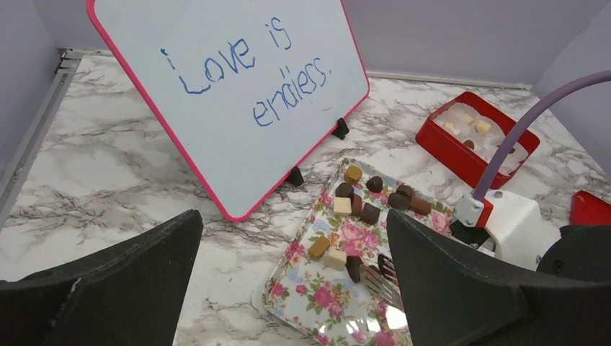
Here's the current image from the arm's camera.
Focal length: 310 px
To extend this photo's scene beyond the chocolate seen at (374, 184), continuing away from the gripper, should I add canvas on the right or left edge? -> Right
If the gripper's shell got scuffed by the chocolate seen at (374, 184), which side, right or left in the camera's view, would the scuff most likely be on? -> Right
